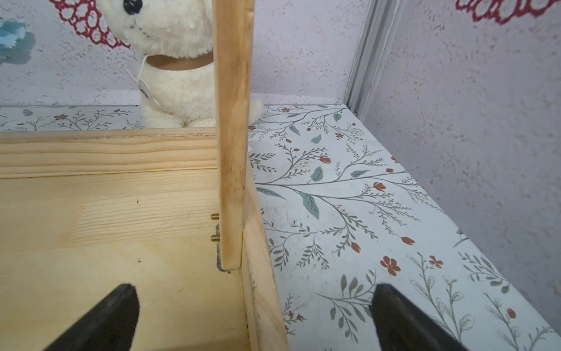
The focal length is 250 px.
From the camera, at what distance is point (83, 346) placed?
6.4 centimetres

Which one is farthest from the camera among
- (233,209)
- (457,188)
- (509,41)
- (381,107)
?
(381,107)

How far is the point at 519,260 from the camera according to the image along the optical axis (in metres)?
0.297

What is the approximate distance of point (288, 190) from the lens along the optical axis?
0.300m

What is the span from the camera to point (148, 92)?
23.1 centimetres

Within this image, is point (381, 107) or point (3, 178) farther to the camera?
point (381, 107)

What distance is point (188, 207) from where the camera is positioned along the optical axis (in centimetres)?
25.3

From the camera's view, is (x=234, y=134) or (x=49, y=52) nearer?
(x=234, y=134)

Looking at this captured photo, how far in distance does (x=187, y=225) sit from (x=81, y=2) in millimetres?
391

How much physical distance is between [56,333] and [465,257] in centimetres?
34.5

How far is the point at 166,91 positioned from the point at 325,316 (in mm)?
251

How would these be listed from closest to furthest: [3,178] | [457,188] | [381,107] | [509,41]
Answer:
1. [3,178]
2. [509,41]
3. [457,188]
4. [381,107]

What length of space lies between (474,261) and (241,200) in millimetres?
239

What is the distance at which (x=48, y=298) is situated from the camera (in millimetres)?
172

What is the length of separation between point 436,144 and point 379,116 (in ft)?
0.431

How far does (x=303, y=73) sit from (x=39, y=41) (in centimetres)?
46.9

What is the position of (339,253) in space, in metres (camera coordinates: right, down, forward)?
(0.054, 0.067, 0.245)

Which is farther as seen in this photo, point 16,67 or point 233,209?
point 16,67

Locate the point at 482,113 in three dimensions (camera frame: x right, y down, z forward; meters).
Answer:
(0.238, -0.070, 0.318)

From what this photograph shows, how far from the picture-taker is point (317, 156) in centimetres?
35.7

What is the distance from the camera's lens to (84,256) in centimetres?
19.9

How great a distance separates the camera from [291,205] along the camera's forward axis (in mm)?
282

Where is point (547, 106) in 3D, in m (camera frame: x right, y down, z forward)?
(0.254, -0.063, 0.262)
